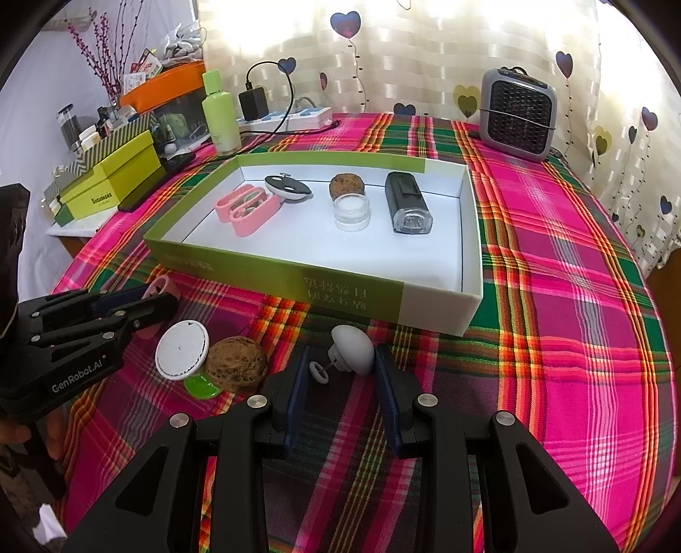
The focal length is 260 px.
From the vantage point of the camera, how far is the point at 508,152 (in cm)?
29.2

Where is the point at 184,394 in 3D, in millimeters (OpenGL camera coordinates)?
(-89, -63, -123)

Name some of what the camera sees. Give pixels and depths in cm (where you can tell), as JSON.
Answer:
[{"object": "ring", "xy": [353, 352]}, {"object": "walnut", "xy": [237, 362], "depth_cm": 10.9}]

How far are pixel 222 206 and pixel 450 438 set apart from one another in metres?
0.232

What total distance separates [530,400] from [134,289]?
260 mm

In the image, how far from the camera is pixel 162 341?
4.42 inches

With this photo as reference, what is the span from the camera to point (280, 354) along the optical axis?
0.450 ft

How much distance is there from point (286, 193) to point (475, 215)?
5.92 inches

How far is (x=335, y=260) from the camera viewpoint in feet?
0.583

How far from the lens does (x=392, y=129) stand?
1.195ft

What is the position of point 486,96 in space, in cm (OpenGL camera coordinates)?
(20.7, 26.5, -25.1)

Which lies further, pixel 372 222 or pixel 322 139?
pixel 322 139

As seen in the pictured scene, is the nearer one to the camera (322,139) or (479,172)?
(479,172)

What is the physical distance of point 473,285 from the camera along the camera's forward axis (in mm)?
122

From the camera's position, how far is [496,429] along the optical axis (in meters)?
0.059

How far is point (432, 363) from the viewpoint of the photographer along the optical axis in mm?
124

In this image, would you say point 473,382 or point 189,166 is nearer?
point 473,382

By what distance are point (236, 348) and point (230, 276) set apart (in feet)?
0.214
